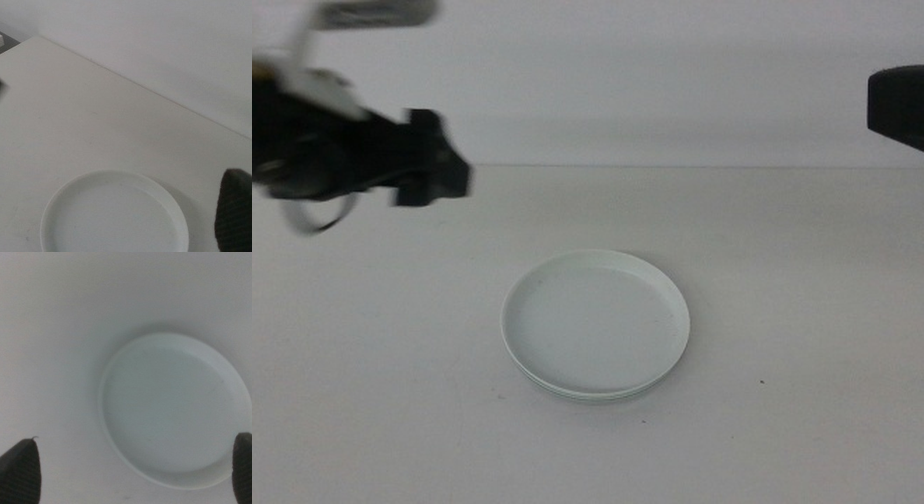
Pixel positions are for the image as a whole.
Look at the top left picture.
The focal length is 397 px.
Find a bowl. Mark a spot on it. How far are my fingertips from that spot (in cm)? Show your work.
Where the fingertips would meet: at (98, 199), depth ≈ 11.9 cm
Bowl: at (113, 216), depth ≈ 54.0 cm
Ahead = object depth - fingertip depth = 54.0 - 11.9 = 42.1 cm
Right of the fingertips ≈ 4.4 cm
Down from the fingertips ≈ 13.6 cm
Total distance = √(ahead² + right² + down²) = √(42.1² + 4.4² + 13.6²) = 44.5 cm
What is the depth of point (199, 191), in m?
0.566
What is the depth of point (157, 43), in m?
0.665
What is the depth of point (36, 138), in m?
0.654
